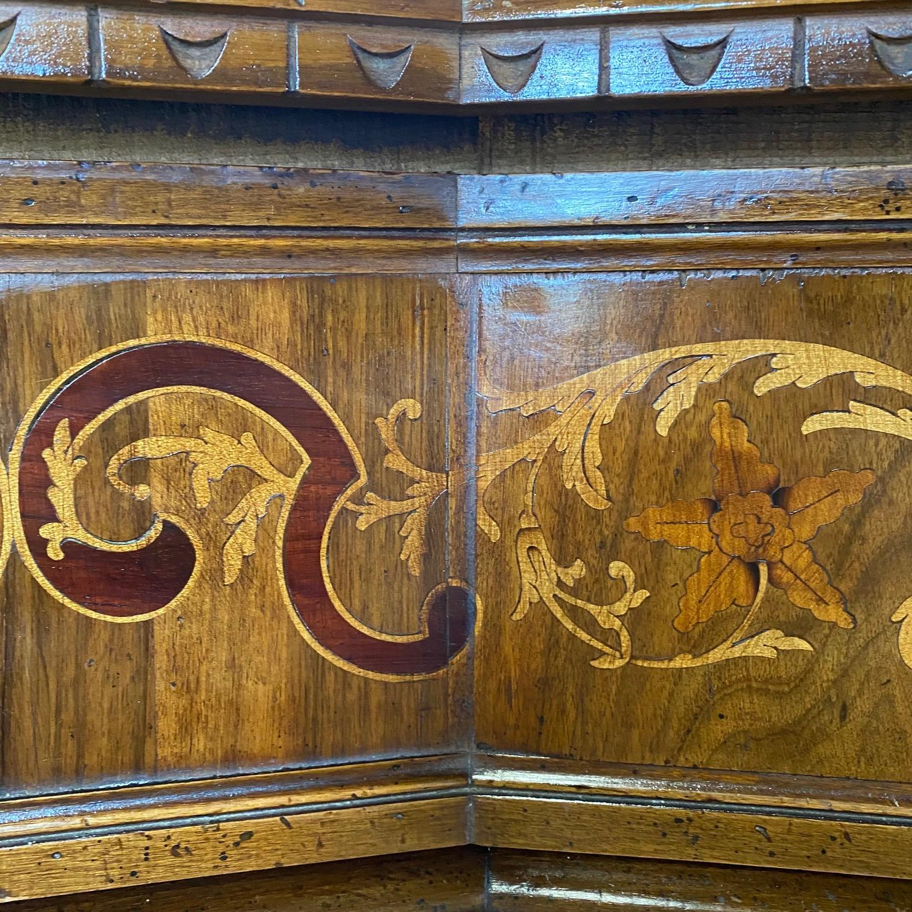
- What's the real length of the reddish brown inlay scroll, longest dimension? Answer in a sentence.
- The true length of the reddish brown inlay scroll, not its pixel size, is 6.7 in.
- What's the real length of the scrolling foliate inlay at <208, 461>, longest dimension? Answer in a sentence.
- The true length of the scrolling foliate inlay at <208, 461>, not its pixel size, is 6.7 in.
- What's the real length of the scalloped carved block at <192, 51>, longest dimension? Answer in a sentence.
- The true length of the scalloped carved block at <192, 51>, not its pixel size, is 2.4 in.
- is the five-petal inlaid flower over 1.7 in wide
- Yep
